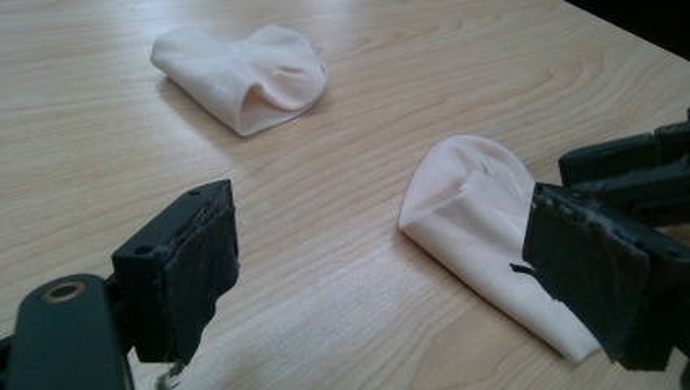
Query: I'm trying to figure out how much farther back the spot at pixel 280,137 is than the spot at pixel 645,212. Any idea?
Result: 2.5 inches
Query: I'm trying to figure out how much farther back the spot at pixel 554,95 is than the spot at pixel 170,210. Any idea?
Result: 8.2 inches
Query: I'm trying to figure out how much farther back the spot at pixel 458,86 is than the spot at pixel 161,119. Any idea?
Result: 2.9 inches
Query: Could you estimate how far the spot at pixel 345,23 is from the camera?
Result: 12.3 inches
